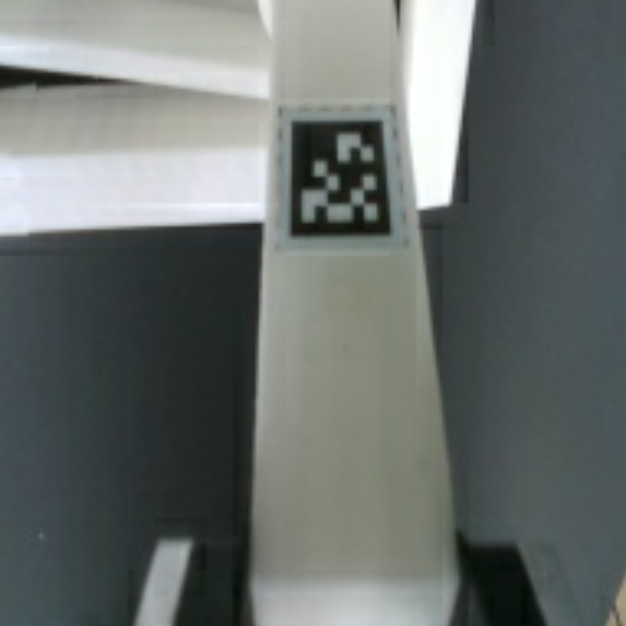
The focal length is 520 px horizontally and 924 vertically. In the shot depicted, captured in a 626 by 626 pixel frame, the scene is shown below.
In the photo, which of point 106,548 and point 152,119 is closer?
point 152,119

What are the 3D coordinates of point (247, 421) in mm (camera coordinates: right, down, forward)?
(-38, 36, 304)

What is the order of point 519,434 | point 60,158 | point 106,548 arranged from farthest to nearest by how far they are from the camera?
point 106,548
point 519,434
point 60,158

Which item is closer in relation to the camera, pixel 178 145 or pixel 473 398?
pixel 178 145

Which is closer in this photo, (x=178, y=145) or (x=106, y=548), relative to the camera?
(x=178, y=145)

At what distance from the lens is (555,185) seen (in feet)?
0.803

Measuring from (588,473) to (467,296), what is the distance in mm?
129

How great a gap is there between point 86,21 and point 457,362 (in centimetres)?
20.5

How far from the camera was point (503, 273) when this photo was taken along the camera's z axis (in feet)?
0.868

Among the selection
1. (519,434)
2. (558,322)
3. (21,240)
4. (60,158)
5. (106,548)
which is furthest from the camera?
(106,548)

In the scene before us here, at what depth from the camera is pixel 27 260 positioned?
256 mm

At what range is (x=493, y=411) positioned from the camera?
30.6 cm

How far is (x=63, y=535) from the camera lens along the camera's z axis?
343mm

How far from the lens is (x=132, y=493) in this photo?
12.93 inches

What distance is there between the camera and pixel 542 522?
0.350 metres

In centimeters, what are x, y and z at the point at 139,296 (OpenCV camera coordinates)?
(-8.9, -0.5, 26.6)

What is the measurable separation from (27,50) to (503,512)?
0.306 metres

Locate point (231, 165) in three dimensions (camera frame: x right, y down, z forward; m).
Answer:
(-0.032, -0.032, 0.202)

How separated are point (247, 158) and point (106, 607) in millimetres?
265

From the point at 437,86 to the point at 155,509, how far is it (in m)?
0.238

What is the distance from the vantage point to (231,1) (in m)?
0.203

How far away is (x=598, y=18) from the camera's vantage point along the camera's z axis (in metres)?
0.213

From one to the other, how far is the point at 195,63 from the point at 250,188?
0.035 m
